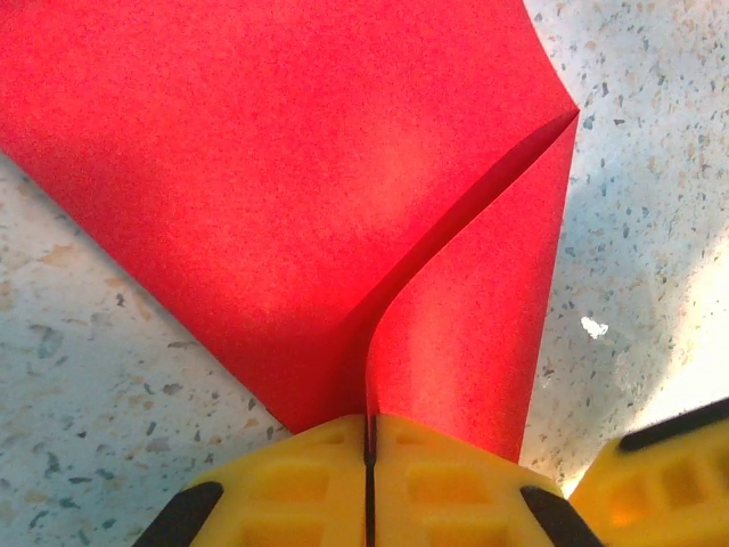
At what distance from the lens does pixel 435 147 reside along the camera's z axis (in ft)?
0.295

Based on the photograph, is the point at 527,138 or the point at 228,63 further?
the point at 527,138

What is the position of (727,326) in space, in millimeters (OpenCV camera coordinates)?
(135, 20, 163)

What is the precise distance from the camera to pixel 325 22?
0.248 ft

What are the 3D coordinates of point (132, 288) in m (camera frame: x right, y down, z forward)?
(-0.036, 0.003, 0.069)

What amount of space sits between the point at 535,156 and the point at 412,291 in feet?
0.146

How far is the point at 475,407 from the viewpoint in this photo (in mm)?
104

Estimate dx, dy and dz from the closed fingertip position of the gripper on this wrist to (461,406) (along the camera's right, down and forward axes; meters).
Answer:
(0.021, -0.004, 0.009)

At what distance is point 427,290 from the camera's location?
9.3cm

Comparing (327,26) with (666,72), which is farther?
(666,72)

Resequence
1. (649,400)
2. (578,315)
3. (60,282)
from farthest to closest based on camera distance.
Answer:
(649,400) > (578,315) > (60,282)

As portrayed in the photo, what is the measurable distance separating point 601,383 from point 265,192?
11.4 cm

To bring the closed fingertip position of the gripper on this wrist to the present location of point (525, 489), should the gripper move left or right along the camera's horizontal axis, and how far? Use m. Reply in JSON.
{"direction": "right", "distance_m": 0.021}

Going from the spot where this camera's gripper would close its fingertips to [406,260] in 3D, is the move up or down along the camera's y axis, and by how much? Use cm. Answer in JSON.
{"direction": "up", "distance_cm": 3.7}

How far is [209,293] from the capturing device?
0.241 ft

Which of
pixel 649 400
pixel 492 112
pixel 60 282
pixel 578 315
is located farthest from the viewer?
pixel 649 400

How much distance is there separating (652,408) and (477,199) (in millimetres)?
107

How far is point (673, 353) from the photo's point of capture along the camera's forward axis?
0.485 feet

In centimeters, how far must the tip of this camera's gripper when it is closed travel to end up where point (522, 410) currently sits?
4.5

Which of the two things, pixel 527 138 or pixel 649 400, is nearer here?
pixel 527 138

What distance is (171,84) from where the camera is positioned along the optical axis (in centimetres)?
6.6

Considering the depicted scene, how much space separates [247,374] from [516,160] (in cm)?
7.4

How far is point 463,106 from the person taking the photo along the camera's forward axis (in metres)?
0.092

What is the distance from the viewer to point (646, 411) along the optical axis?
14.6cm

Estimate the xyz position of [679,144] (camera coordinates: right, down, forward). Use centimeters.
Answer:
(9.4, -3.8, 13.1)

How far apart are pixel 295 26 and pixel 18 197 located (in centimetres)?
4.9

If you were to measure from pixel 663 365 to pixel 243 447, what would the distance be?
138 millimetres
